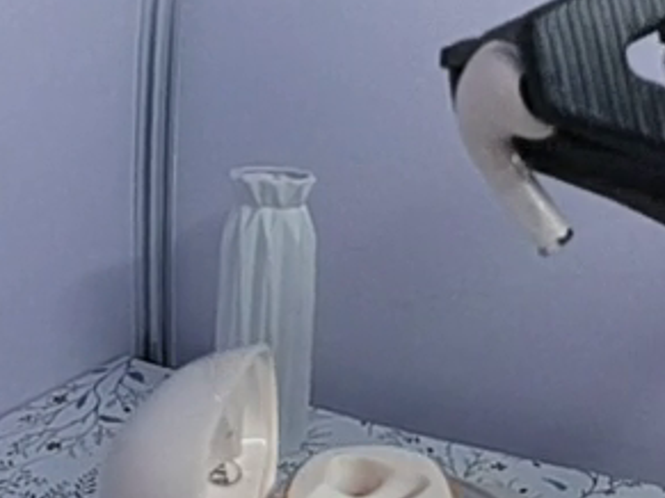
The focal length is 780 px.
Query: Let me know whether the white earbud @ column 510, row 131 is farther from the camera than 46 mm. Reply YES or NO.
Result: YES
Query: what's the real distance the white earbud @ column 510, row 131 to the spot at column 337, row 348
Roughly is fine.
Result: 695 mm
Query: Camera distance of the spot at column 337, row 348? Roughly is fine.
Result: 790 mm
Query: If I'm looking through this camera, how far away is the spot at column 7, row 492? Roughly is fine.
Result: 557 mm
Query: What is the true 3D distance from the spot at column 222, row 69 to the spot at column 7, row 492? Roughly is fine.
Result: 458 mm
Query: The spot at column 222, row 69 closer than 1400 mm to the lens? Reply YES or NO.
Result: YES
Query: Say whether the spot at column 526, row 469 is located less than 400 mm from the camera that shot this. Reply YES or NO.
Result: NO
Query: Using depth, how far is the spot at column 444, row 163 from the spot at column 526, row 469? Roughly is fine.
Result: 286 mm
